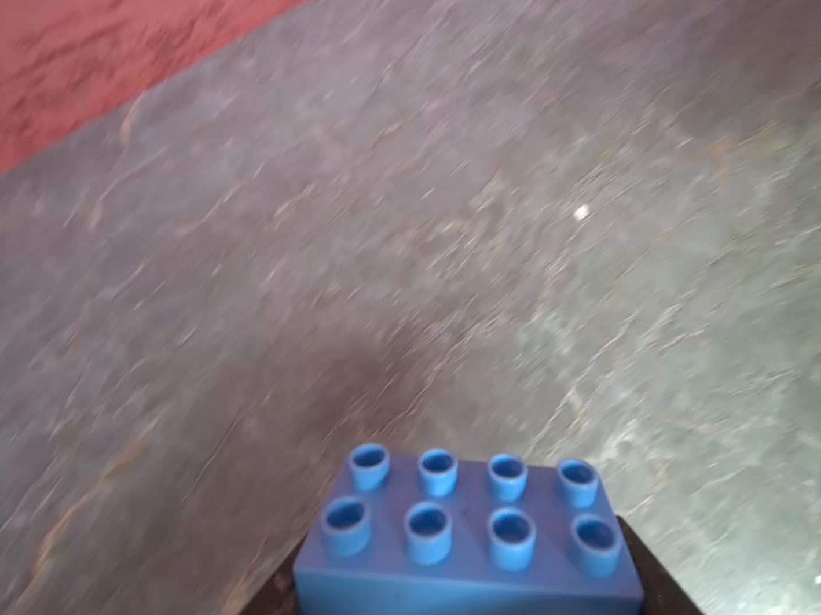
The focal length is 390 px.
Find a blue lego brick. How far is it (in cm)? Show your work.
Location: (552, 613)
Opposite edges: (304, 543), (635, 571)
Apparent size = sqrt((635 - 304)**2 + (571 - 543)**2) = 332 px
True size ~ 6.4 cm
Depth = focal length * true size / apparent size = 390 * 6.4 / 332 = 7.5 cm
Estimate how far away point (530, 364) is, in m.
0.21
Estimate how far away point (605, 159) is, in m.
0.25
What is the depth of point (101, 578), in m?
0.20
